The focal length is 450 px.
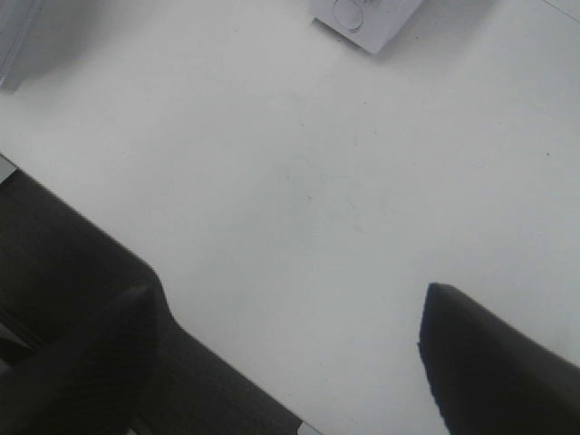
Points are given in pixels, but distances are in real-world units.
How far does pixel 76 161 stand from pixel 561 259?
0.479 meters

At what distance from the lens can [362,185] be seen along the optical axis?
0.452 metres

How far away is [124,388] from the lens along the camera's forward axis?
0.319 feet

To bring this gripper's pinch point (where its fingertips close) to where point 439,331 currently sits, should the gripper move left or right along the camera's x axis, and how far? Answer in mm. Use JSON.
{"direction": "right", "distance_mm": 36}

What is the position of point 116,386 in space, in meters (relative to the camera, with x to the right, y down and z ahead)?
(-0.035, 0.038, 0.093)

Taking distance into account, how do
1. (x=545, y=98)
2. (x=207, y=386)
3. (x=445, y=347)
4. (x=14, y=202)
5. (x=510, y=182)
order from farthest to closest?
(x=545, y=98)
(x=510, y=182)
(x=14, y=202)
(x=207, y=386)
(x=445, y=347)

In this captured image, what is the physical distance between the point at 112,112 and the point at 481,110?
394mm

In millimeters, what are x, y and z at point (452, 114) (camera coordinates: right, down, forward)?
(180, -94, 503)

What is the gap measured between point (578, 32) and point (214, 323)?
0.573m

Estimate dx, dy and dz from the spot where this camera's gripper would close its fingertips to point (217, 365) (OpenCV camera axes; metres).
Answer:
(-0.060, 0.106, 0.255)

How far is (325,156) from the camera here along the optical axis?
459 millimetres

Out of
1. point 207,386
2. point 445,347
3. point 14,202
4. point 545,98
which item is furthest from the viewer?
point 545,98

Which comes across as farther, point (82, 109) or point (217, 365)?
point (82, 109)

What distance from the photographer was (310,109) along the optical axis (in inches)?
18.84

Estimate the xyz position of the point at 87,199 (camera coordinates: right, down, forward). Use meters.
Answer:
(-0.183, 0.000, 0.412)

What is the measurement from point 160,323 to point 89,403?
1.036 feet

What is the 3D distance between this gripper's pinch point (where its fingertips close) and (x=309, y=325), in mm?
283

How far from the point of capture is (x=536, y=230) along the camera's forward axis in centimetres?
46.4

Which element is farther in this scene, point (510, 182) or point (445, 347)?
point (510, 182)

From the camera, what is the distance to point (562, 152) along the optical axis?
1.661 ft

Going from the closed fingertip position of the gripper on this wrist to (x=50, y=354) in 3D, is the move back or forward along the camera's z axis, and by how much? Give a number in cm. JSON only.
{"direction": "back", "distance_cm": 3.9}

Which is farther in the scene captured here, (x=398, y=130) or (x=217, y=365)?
(x=398, y=130)

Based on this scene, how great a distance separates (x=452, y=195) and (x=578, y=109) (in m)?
0.211

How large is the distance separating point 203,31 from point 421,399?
423 mm

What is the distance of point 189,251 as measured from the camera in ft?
1.330

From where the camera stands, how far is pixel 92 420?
83 millimetres

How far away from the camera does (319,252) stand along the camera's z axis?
41.9cm
